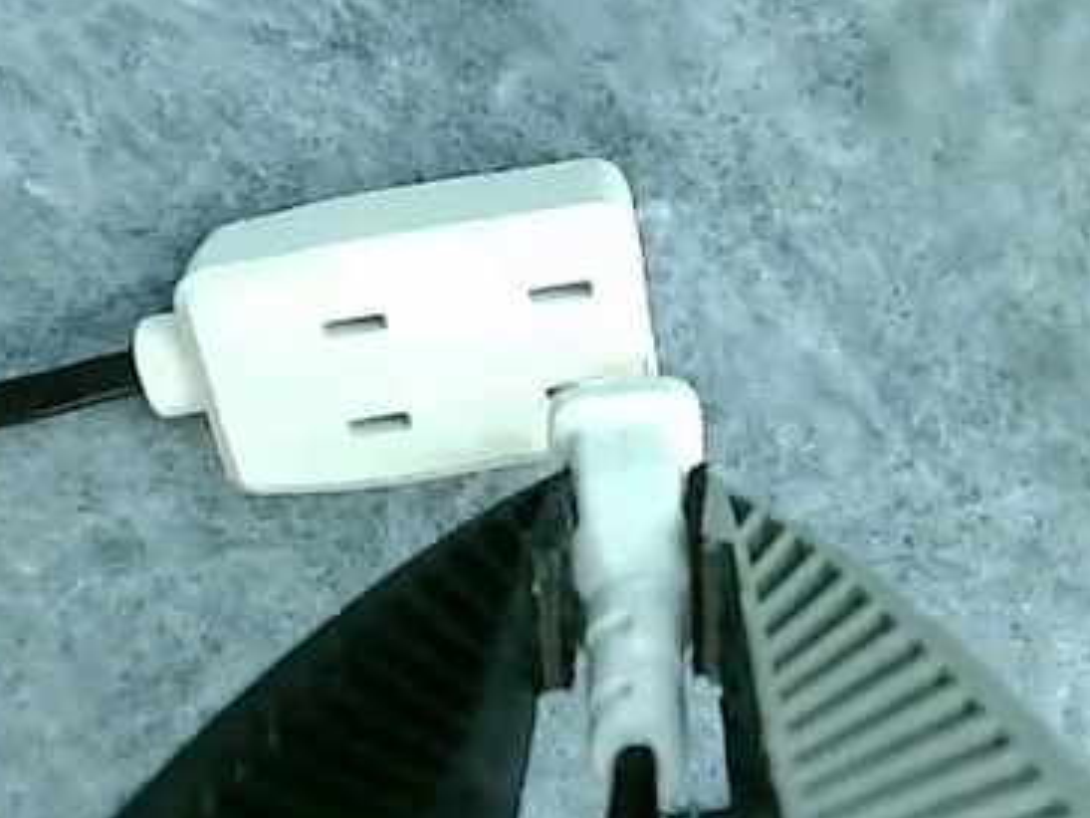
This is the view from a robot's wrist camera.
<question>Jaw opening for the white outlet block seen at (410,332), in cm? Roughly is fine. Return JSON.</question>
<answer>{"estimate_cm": 3}</answer>
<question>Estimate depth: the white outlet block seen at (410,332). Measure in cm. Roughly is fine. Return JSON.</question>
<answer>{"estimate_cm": 14}</answer>
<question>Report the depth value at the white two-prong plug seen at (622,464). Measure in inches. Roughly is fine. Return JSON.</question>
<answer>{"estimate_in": 5}</answer>
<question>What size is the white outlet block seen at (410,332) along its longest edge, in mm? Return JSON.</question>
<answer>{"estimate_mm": 56}</answer>
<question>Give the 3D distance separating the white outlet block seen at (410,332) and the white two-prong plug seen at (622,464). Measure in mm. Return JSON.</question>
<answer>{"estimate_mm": 27}</answer>
